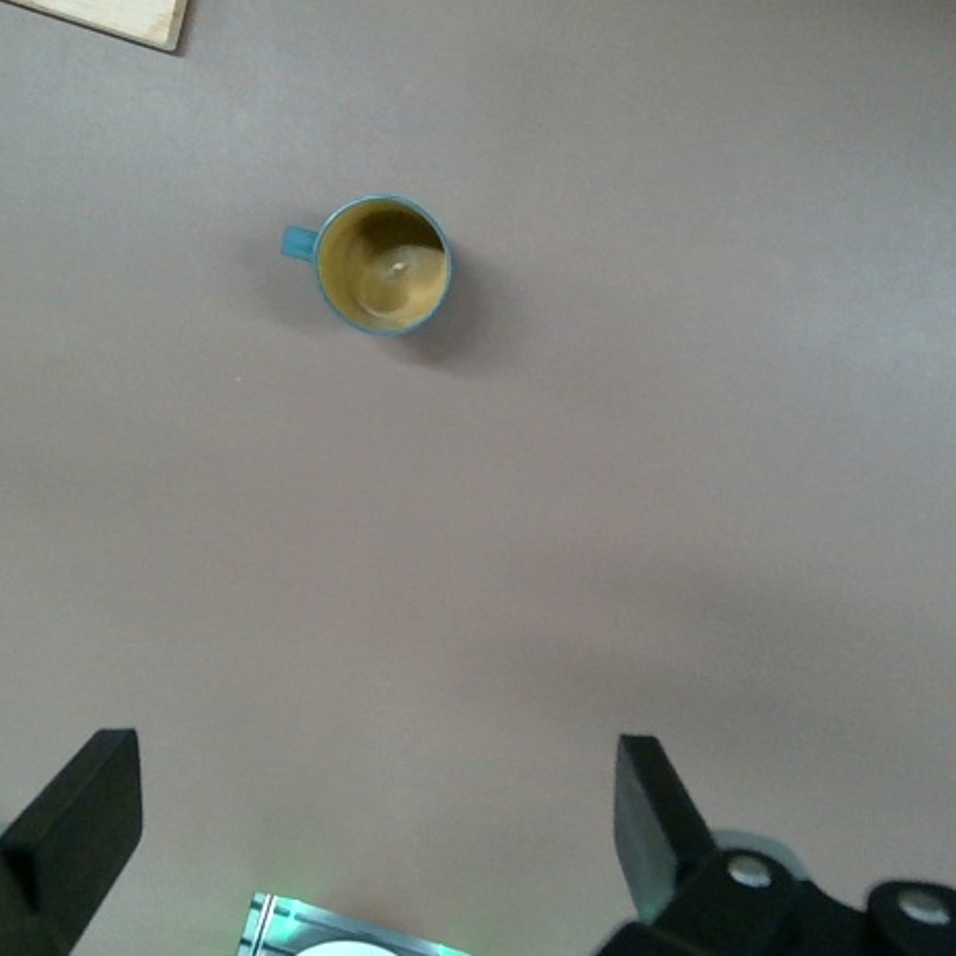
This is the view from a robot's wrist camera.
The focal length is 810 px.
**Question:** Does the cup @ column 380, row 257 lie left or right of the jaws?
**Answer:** Left

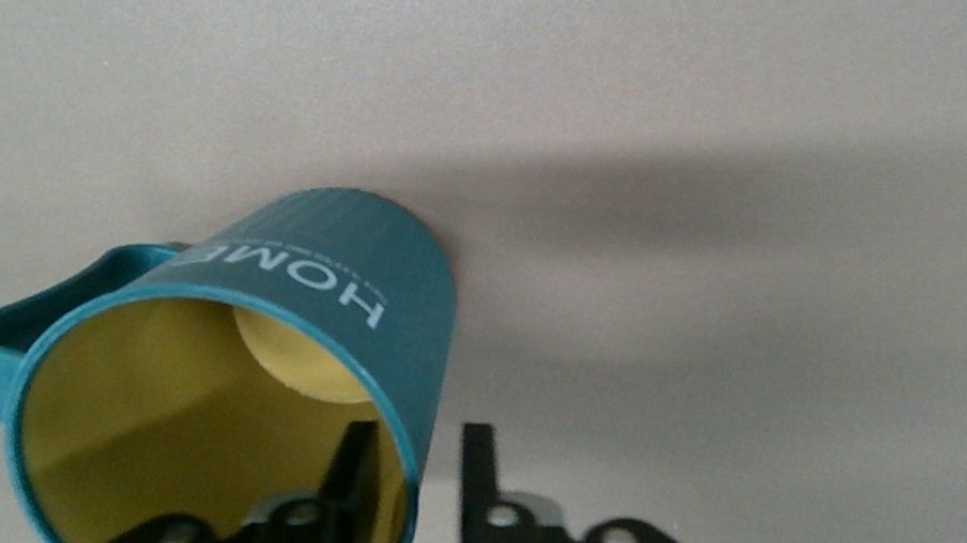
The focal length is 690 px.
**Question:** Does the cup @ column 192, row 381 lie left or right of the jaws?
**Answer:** Left

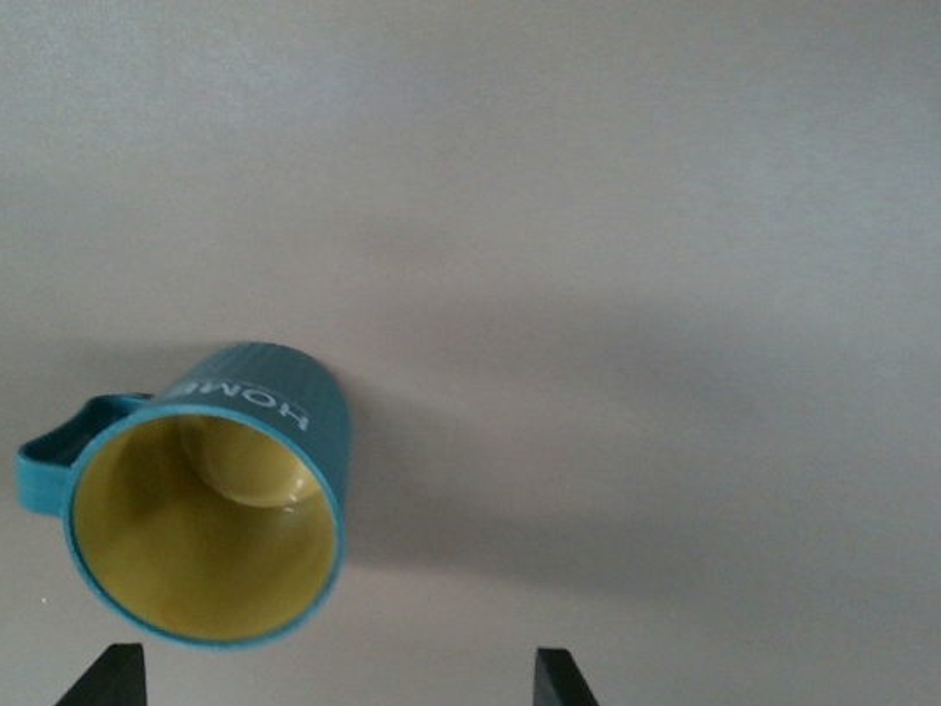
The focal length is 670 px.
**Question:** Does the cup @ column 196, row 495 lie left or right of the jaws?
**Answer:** Left

